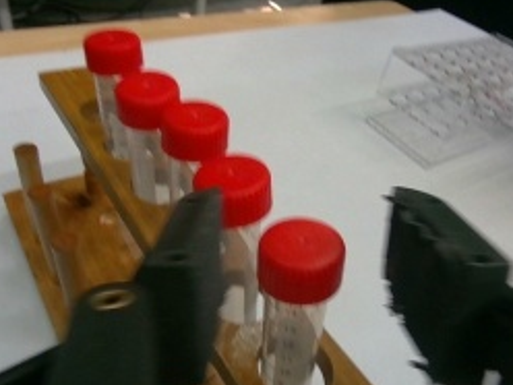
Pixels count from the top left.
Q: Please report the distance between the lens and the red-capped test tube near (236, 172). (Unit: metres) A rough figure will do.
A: Around 0.12m.
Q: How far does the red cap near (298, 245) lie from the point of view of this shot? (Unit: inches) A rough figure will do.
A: Around 4in.
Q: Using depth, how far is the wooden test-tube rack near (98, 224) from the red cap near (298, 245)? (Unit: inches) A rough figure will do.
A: Around 7in.
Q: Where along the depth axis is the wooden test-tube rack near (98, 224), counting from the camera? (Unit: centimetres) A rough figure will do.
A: Around 25cm.
